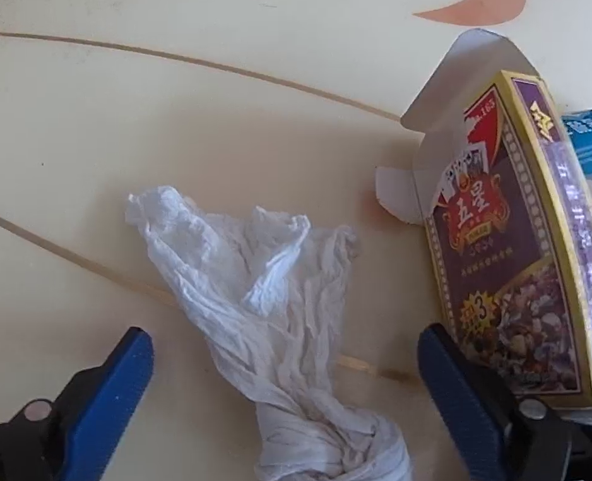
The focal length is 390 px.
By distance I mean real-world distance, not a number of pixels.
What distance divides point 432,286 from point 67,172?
0.15 metres

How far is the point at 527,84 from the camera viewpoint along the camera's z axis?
87 mm

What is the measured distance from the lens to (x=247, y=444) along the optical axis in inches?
4.39

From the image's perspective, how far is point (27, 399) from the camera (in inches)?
4.24

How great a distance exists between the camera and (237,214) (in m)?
0.14

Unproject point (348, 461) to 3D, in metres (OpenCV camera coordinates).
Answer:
(0.013, 0.056, 0.087)

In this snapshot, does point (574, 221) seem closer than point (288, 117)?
Yes

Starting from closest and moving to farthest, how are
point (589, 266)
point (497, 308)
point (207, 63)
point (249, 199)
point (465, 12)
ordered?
1. point (589, 266)
2. point (497, 308)
3. point (249, 199)
4. point (207, 63)
5. point (465, 12)

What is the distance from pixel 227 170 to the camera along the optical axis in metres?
0.14

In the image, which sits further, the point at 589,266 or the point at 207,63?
the point at 207,63

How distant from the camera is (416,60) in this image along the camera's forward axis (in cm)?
16.8

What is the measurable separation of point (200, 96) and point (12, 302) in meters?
0.11

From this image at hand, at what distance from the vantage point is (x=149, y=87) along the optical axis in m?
0.15

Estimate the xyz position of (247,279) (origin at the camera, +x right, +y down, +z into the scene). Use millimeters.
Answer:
(-13, 11, 106)

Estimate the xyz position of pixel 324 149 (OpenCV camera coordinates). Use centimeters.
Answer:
(1.1, -3.5, 14.7)

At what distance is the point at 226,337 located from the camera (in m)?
0.10

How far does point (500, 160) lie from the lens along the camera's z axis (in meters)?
0.09

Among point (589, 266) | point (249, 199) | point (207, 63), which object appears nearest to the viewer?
point (589, 266)

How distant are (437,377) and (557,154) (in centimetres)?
6.8

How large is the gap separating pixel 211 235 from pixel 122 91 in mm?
92

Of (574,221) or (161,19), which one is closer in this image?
(574,221)

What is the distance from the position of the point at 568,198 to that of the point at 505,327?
0.04 meters

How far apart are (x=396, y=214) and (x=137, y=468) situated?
0.13 metres
